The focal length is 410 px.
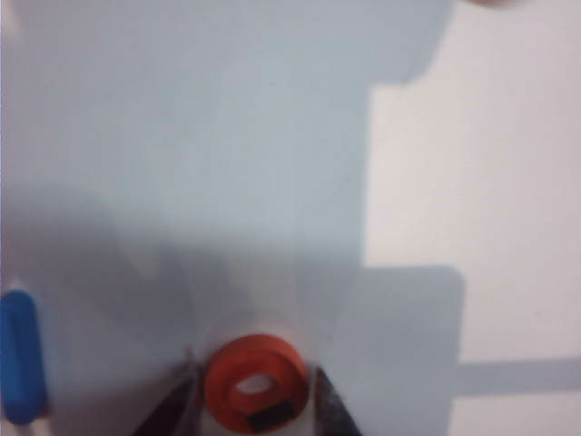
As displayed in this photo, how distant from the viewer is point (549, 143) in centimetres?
9.0

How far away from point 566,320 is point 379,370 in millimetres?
49

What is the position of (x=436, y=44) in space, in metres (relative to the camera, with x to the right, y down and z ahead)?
(0.028, -0.034, 0.082)

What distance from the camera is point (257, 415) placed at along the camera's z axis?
0.311 ft

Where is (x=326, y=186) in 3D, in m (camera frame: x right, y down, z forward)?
(0.007, -0.006, 0.088)

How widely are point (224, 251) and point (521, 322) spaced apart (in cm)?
7.5

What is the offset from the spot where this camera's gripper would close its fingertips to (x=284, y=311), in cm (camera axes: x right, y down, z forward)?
(0.6, -1.5, 0.1)

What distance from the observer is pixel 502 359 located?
0.106 metres

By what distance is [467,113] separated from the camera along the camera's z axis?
8.6 cm

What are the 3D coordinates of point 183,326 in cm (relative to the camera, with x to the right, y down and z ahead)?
(-2.6, 2.5, 9.5)

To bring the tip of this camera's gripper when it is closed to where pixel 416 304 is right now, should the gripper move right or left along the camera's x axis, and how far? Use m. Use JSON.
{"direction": "right", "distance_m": 0.038}

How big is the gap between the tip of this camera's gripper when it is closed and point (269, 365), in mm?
6

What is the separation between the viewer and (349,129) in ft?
0.279

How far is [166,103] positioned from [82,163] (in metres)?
0.021

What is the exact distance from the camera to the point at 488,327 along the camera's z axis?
0.336 feet

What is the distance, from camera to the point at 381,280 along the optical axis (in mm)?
96

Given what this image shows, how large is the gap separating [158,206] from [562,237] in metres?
0.092

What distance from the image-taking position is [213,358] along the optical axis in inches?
3.80

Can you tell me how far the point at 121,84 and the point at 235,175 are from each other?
0.090 feet

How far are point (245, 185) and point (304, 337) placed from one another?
1.55 inches

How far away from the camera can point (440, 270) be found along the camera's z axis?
9.7 centimetres
